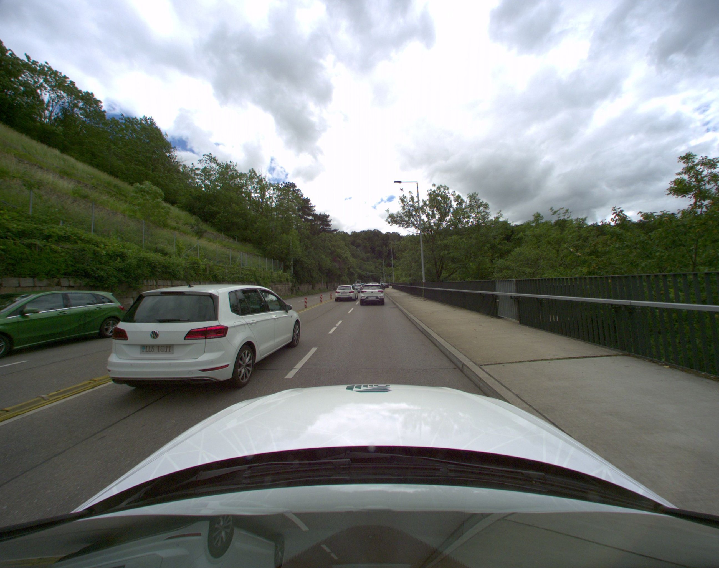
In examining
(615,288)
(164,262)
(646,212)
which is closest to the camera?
(615,288)

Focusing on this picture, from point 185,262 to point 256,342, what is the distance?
15.4 meters

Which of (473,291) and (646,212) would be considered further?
(473,291)

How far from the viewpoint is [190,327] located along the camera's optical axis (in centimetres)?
314

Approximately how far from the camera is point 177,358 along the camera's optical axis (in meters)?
2.95

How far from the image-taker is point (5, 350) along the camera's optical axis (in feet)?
20.6

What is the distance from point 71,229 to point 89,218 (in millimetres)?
2949

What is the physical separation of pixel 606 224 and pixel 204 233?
34261 mm

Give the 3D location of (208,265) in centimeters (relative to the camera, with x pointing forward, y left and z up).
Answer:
(1918, 1112, 117)

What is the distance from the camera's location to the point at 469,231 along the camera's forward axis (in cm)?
2195

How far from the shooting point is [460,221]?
2413cm

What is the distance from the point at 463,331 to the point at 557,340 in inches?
85.1

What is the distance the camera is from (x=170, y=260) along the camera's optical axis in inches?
612

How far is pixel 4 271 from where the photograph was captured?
27.7 ft

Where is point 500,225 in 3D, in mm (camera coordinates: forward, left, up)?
(21048, -10631, 4427)

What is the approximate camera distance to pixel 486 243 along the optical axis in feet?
68.0

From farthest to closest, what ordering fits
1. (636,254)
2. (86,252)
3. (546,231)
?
(546,231)
(86,252)
(636,254)

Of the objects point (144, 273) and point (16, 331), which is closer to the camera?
point (16, 331)

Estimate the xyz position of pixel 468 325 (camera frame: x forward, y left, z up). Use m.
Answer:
(8.26, -3.19, -1.31)

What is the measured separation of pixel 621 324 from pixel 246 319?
6.28 m

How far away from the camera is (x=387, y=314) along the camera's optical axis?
13.5 meters

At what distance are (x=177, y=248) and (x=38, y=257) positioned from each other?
362 inches

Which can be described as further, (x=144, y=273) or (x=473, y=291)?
(x=144, y=273)
